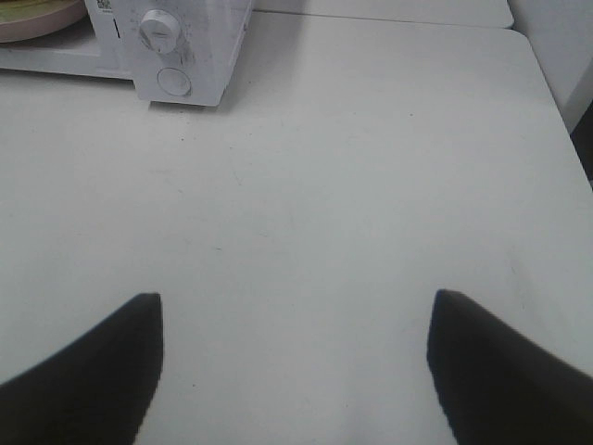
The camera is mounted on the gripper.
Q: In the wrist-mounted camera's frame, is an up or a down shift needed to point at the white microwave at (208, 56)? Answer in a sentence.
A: It's up.
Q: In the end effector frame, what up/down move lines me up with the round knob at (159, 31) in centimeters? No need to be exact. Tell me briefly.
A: Should be 7 centimeters up.
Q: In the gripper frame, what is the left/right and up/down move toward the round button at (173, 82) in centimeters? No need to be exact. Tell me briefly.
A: 12 centimeters left and 2 centimeters up, then it's aligned.
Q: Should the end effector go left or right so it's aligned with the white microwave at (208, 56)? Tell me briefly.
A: Looks like left.
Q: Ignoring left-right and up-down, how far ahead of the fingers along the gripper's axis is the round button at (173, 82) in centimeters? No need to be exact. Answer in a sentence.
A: That'd be 42 centimeters.
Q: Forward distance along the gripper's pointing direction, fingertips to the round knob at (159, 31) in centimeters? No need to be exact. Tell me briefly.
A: Approximately 37 centimeters.
